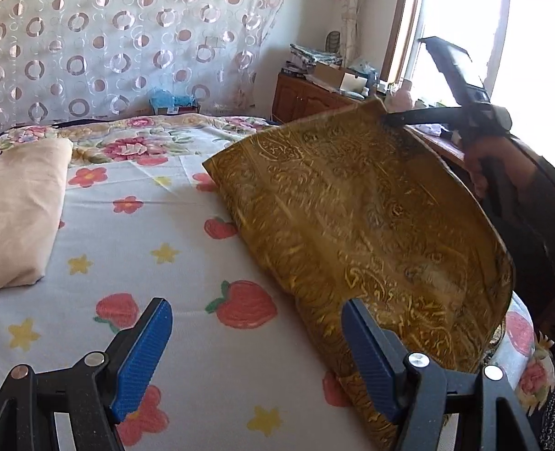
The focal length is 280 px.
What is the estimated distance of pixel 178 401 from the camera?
0.470ft

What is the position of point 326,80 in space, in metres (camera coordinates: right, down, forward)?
(0.341, -0.971, 1.708)

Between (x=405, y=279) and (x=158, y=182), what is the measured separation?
29.1cm

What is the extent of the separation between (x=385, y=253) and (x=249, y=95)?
211.8 centimetres

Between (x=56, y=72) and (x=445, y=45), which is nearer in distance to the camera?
(x=445, y=45)

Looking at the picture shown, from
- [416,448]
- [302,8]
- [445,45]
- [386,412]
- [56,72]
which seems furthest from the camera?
[302,8]

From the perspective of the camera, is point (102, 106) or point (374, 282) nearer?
point (374, 282)

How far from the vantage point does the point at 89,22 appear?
1.14 metres

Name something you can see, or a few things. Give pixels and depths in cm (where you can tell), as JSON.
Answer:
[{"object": "beige pillow", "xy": [4, 217]}, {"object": "gold patterned cloth", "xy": [360, 222], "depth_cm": 26.2}, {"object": "white sheet", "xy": [153, 291]}]

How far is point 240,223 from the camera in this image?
0.28 meters

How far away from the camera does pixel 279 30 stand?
184.1 cm

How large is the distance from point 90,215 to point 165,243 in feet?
0.31

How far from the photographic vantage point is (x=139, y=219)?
10.22 inches

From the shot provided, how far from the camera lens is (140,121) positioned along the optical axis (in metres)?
1.17

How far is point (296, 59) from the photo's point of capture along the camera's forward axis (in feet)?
6.19

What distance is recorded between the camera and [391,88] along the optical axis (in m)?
1.62

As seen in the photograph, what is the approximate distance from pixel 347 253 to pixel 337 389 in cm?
11.2

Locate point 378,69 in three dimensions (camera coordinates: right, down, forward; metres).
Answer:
(0.749, -1.128, 1.745)
